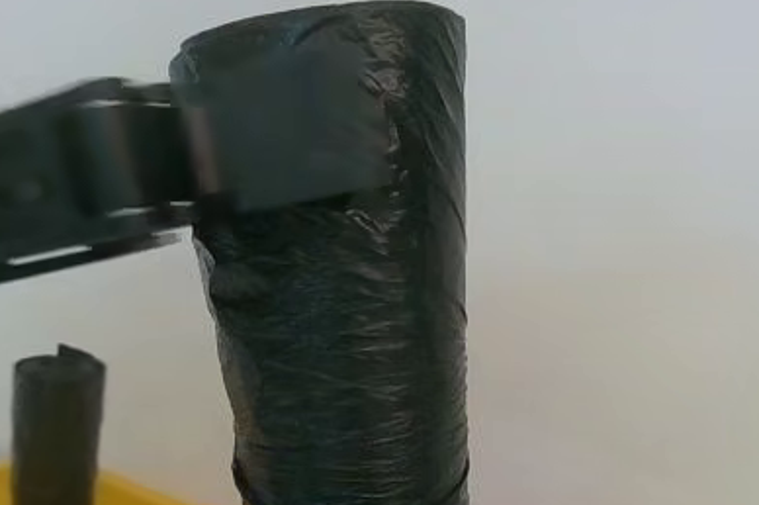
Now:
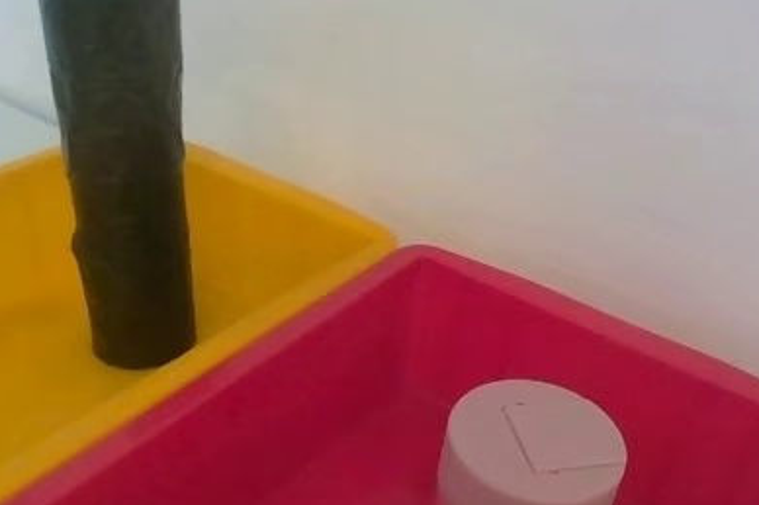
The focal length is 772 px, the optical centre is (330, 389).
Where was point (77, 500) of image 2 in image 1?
out of view
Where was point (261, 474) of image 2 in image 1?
out of view
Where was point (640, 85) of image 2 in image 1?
hidden
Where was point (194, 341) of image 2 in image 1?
out of view
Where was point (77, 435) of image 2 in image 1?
out of view
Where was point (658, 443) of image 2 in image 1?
out of view
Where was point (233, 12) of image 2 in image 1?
[124, 373]
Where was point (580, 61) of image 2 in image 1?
hidden
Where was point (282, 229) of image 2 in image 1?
out of view
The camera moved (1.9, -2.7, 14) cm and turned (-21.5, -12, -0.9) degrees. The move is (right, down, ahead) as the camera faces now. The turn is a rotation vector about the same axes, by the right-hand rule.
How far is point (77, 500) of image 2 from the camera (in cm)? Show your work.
Match in image 1: out of view, so can't triangulate
Estimated depth ≈ 21.0 cm
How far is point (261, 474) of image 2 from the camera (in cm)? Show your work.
Match in image 1: out of view, so can't triangulate
Estimated depth ≈ 28.4 cm
